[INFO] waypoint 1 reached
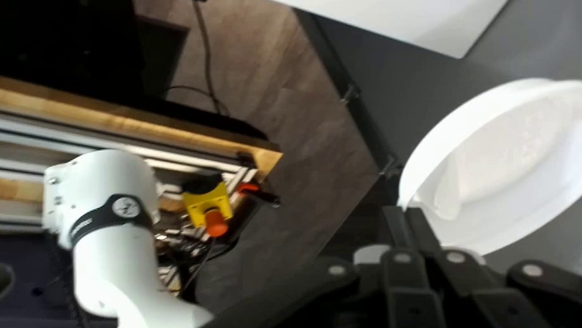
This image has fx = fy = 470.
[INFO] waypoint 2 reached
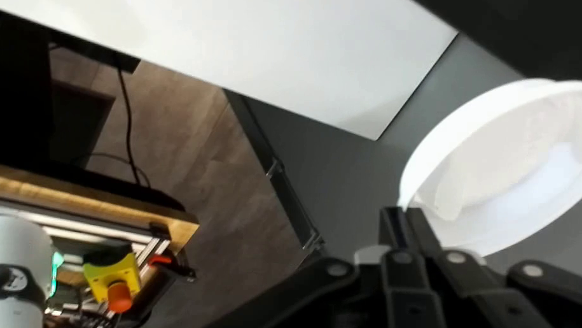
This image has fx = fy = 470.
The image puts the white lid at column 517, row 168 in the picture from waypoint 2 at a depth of 194 mm.
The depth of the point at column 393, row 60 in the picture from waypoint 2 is 805 mm.
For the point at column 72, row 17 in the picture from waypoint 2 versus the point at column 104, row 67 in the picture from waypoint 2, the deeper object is the point at column 104, row 67 in the picture from waypoint 2.
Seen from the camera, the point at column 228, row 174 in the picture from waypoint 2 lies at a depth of 2128 mm.
